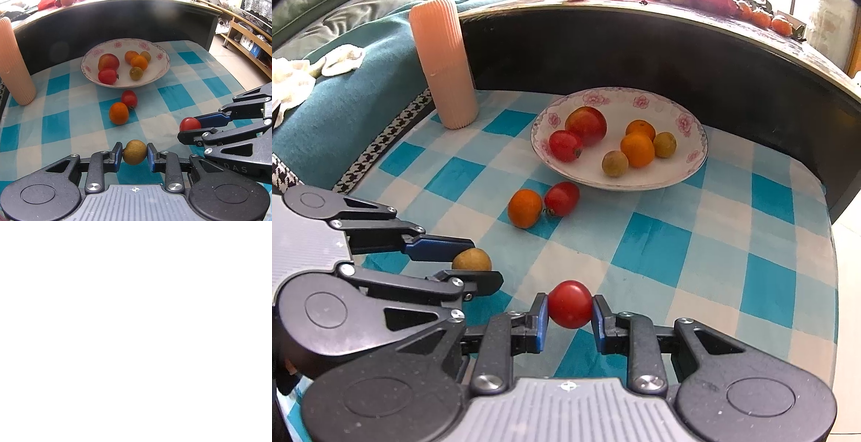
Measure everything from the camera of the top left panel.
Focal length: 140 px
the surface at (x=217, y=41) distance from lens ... 115.9 cm
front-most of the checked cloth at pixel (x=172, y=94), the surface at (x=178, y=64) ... the checked cloth at pixel (x=172, y=94)
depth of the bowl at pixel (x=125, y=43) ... 32.2 cm
